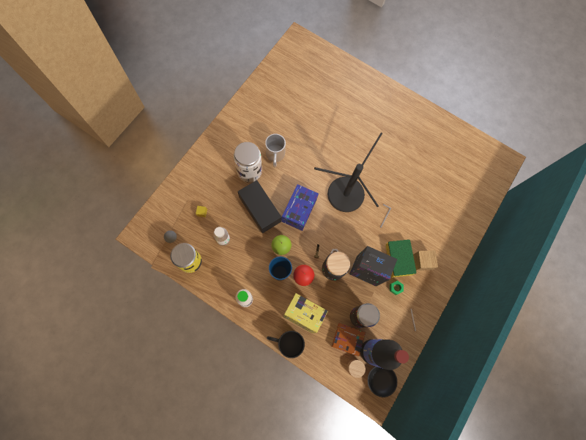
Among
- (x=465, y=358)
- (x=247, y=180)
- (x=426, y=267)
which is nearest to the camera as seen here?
(x=465, y=358)

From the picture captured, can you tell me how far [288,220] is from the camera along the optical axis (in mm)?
1290

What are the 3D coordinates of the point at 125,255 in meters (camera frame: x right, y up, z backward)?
(-0.883, -0.187, -2.129)

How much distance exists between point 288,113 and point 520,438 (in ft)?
6.250

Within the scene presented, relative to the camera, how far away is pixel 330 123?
4.759 ft

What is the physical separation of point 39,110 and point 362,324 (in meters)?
2.250

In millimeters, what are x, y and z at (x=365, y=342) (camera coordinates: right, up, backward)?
(222, -371, -1228)

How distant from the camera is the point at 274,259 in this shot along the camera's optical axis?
1208mm

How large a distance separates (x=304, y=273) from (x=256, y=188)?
0.313m

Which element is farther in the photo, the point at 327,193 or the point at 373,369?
the point at 327,193

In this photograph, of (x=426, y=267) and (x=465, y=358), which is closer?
(x=465, y=358)

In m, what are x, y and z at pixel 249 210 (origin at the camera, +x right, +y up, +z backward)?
(-0.140, 0.029, -1.298)

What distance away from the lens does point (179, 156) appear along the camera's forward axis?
2297 mm

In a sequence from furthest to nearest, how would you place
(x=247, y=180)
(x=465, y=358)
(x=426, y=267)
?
(x=247, y=180) → (x=426, y=267) → (x=465, y=358)

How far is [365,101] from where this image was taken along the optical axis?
148.2cm

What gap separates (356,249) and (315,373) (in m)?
0.406

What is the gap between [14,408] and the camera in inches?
75.13

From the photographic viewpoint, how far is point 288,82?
58.65 inches

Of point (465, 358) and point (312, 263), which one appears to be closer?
point (465, 358)

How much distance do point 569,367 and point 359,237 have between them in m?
1.569

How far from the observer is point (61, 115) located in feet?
7.578

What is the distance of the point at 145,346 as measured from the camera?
2.009 m

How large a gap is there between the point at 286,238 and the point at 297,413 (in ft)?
3.657
